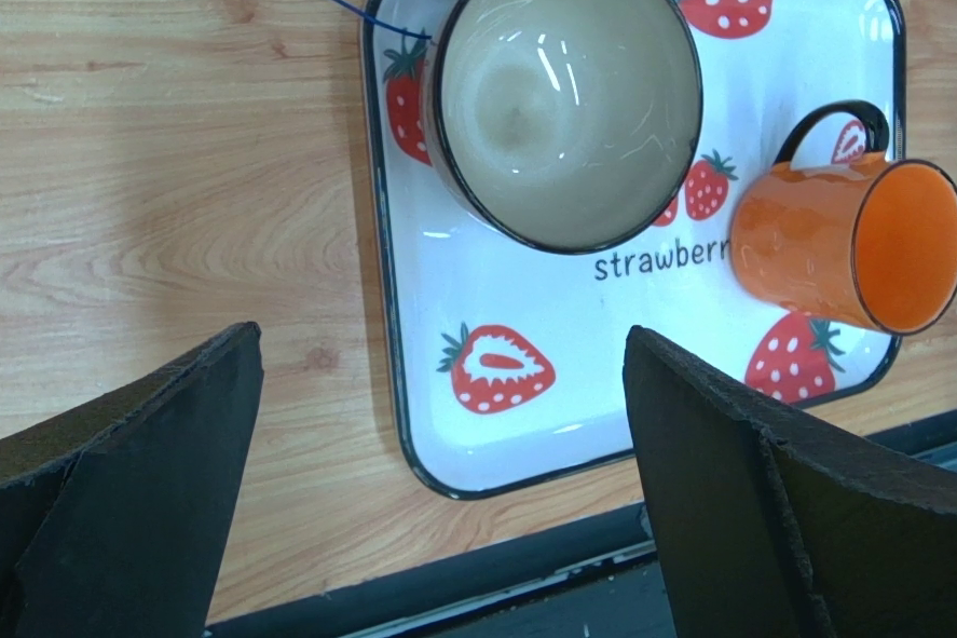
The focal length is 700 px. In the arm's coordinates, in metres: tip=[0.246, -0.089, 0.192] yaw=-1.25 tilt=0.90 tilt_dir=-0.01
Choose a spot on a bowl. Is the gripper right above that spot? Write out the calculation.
Bowl: at (563, 87)
Spot straight below the gripper: (291, 279)
Error right in the image: about 0.128 m
Error up in the image: about 0.093 m
Image right, in the arm's axes = (cos(yaw), sin(yaw)) = (cos(-1.25), sin(-1.25)) = (0.315, -0.949)
Image up, in the arm's axes = (-sin(yaw), cos(yaw)) = (0.949, 0.315)
Move = error right * image right + error up * image up = 0.128 * (0.315, -0.949) + 0.093 * (0.949, 0.315) = (0.129, -0.092) m
New position = tip + move = (0.246, -0.089) + (0.129, -0.092) = (0.375, -0.181) m
Length of the move = sqrt(0.129^2 + (-0.092)^2) = 0.158 m
Lined up (within 0.02 m)? 0.158 >= 0.02, so no
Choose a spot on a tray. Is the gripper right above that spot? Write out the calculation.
Tray: at (557, 404)
Spot straight below the gripper: (291, 279)
Error right in the image: about 0.142 m
Error up in the image: about -0.070 m
Image right, in the arm's axes = (cos(yaw), sin(yaw)) = (cos(-1.25), sin(-1.25)) = (0.315, -0.949)
Image up, in the arm's axes = (-sin(yaw), cos(yaw)) = (0.949, 0.315)
Move = error right * image right + error up * image up = 0.142 * (0.315, -0.949) + (-0.070) * (0.949, 0.315) = (-0.022, -0.157) m
New position = tip + move = (0.246, -0.089) + (-0.022, -0.157) = (0.224, -0.246) m
Length of the move = sqrt((-0.022)^2 + (-0.157)^2) = 0.159 m
Lined up (within 0.02 m)? 0.159 >= 0.02, so no
